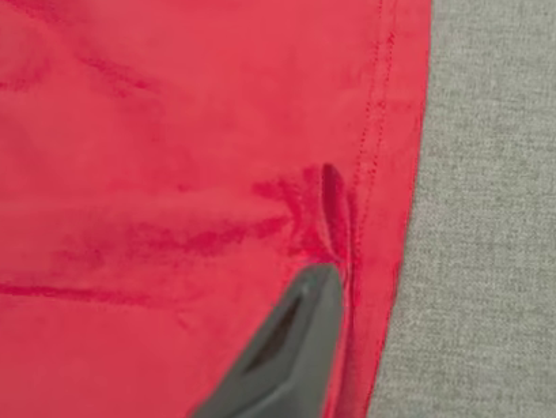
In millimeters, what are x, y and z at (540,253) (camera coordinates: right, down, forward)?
(70, 12, 173)

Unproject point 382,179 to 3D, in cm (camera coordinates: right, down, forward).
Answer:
(3.0, -0.9, 19.3)

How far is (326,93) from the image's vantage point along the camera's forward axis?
215mm

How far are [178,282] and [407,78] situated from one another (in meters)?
0.095

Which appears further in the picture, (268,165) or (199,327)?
(268,165)

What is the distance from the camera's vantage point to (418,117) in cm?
20.5

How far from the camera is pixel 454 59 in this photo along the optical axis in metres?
0.219

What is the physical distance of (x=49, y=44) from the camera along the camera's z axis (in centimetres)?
25.5

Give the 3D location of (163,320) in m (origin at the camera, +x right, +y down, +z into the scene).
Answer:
(-0.027, 0.028, 0.179)

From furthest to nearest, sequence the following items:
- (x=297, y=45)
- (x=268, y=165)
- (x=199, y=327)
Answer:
(x=297, y=45) > (x=268, y=165) > (x=199, y=327)

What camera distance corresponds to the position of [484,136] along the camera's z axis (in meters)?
0.198

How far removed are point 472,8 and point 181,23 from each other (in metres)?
0.101

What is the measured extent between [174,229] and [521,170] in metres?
0.098

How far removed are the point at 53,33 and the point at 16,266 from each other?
10.1 cm

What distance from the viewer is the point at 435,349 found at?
16.6 cm

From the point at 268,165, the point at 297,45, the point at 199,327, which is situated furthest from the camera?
the point at 297,45

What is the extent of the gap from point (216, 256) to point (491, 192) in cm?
7.8

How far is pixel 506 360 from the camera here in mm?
160

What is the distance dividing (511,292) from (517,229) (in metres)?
0.020

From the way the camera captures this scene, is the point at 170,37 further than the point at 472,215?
Yes

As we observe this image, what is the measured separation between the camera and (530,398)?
15.4 cm

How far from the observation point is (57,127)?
234 millimetres
